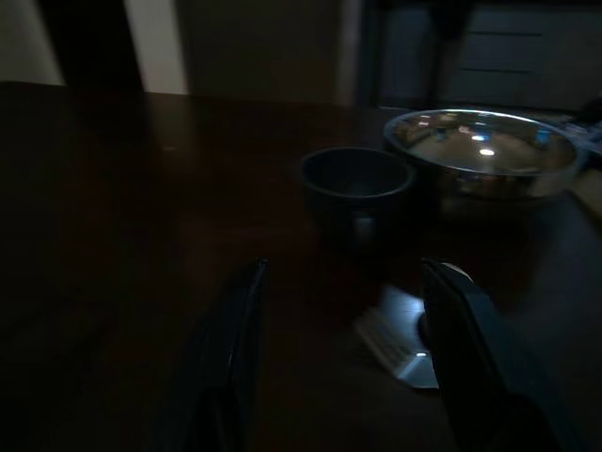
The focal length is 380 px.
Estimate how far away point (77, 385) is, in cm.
23.0
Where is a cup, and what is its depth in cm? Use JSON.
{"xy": [356, 187], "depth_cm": 38.1}
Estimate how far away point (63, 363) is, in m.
0.242
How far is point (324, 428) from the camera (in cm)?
20.8
